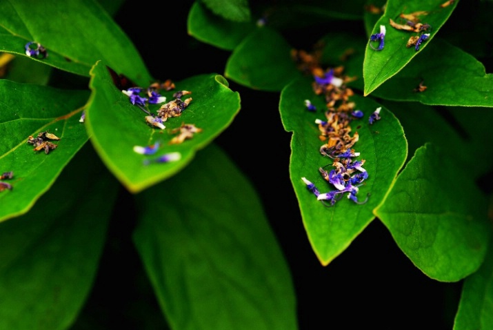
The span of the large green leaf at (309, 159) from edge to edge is 5.8 cm.
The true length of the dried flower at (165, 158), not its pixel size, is 1.6 cm.
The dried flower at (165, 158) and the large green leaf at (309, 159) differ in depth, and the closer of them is the dried flower.
